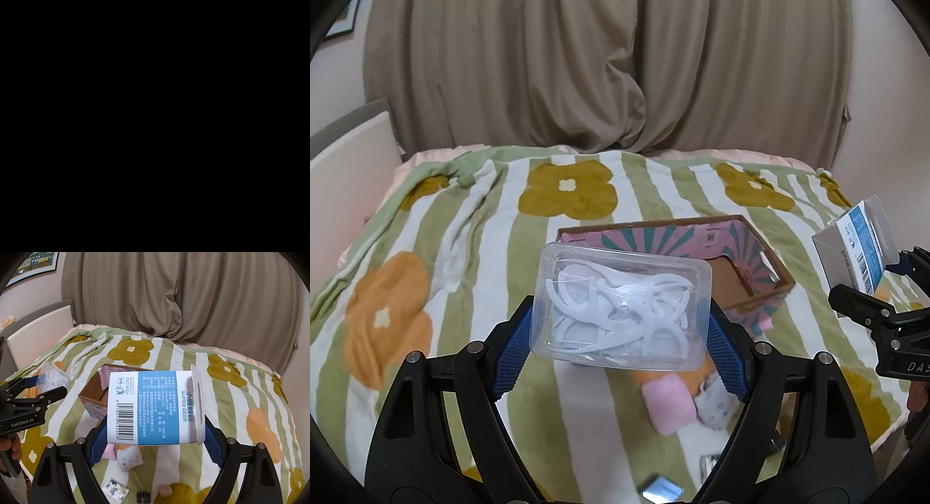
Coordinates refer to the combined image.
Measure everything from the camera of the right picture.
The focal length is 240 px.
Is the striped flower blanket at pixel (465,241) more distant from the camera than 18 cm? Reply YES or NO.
YES

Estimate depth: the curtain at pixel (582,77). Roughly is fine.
65 cm

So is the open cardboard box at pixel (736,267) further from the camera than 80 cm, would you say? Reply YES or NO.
NO

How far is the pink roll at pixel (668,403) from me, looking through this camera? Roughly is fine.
23 cm

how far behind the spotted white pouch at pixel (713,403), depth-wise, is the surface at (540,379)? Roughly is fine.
4 cm

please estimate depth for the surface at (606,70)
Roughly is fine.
65 cm

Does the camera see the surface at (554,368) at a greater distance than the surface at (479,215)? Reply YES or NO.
NO

